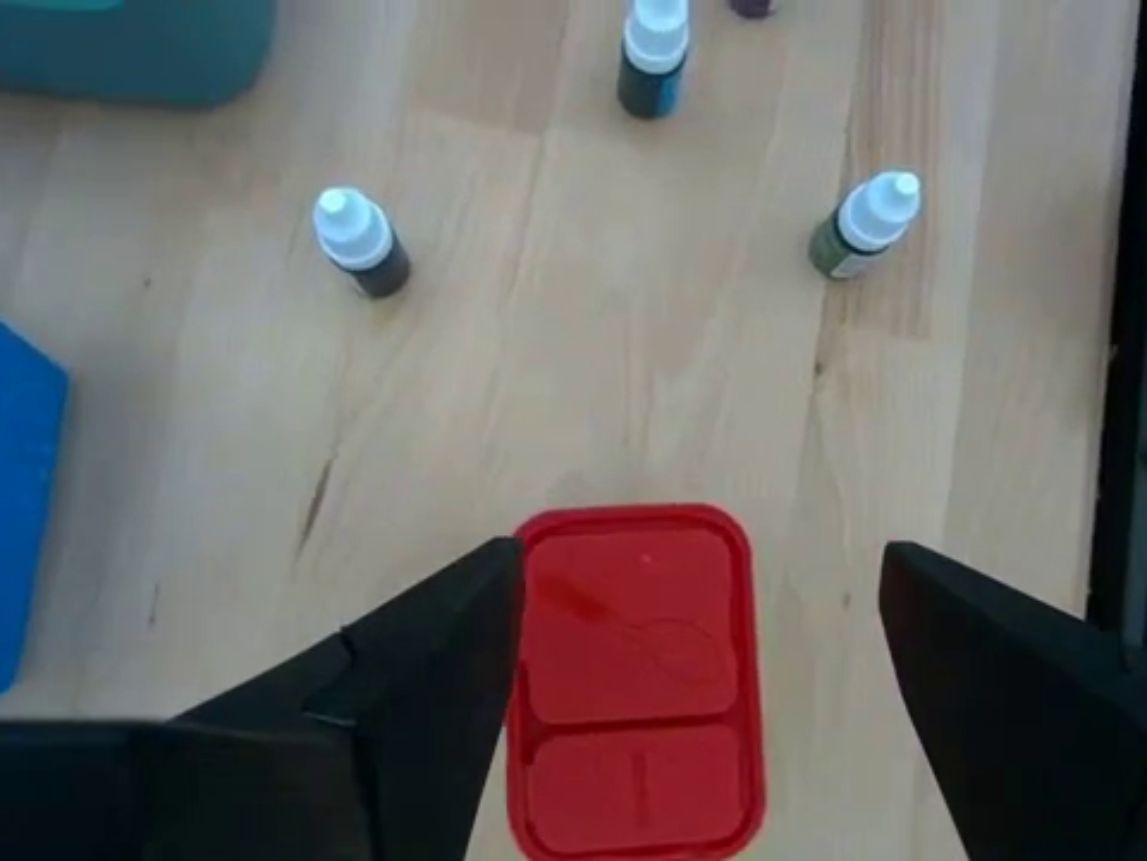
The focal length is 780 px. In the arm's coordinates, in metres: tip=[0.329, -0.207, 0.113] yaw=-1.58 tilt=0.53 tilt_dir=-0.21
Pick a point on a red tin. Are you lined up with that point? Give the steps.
Red tin: at (634, 682)
Spot straight below the gripper: (661, 573)
Gap right in the picture: about -0.005 m
Gap up in the picture: about -0.019 m
Picture right, in the arm's axes = (cos(yaw), sin(yaw)) = (cos(-1.58), sin(-1.58)) = (-0.009, -1.000)
Picture up, in the arm's axes = (-sin(yaw), cos(yaw)) = (1.000, -0.009)
Move = gap right * picture right + gap up * picture up = -0.005 * (-0.009, -1.000) + (-0.019) * (1.000, -0.009) = (-0.019, 0.005) m
Goal = tip + move = (0.329, -0.207) + (-0.019, 0.005) = (0.310, -0.202) m
Length of the move = sqrt((-0.019)^2 + 0.005^2) = 0.01965 m
Lined up (within 0.02 m)? 0.01965 < 0.02, so yes
